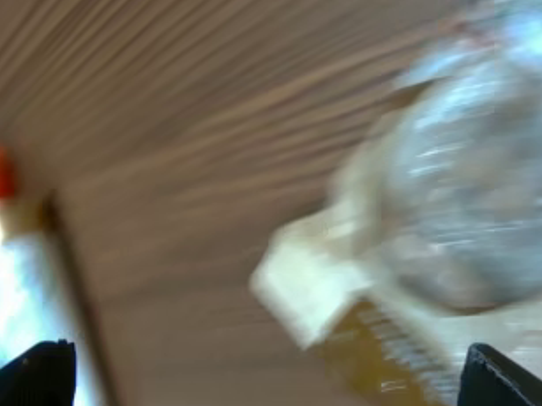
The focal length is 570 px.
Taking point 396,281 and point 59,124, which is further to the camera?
point 59,124

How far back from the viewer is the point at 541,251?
0.656 ft

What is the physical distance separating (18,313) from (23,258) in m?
0.034

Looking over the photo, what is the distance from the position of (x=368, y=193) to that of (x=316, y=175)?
38 millimetres

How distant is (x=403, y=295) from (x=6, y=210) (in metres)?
0.249

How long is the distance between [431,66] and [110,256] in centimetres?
23.0

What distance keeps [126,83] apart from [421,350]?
212 mm

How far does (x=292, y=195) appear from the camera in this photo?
276mm

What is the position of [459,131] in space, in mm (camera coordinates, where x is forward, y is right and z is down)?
(210, 70, -27)

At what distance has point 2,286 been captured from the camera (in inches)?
13.87

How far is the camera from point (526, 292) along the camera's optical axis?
20.5cm

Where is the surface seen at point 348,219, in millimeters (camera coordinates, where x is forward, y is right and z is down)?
(237, 32, 7)

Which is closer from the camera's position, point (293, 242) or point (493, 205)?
point (493, 205)

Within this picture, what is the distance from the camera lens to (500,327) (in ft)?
0.697

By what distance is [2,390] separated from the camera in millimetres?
75

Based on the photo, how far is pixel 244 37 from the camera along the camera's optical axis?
0.274 m

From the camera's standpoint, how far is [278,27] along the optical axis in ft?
0.860

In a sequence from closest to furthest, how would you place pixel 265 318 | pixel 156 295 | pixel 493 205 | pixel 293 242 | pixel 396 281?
1. pixel 493 205
2. pixel 396 281
3. pixel 293 242
4. pixel 265 318
5. pixel 156 295

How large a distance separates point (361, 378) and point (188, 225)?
0.407ft

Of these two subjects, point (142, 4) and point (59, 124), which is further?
point (59, 124)

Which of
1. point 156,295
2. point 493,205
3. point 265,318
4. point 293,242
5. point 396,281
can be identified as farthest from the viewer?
point 156,295

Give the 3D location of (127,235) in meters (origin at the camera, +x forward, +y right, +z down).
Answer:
(0.348, -0.087, 0.019)

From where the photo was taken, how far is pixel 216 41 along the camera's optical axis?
11.14 inches
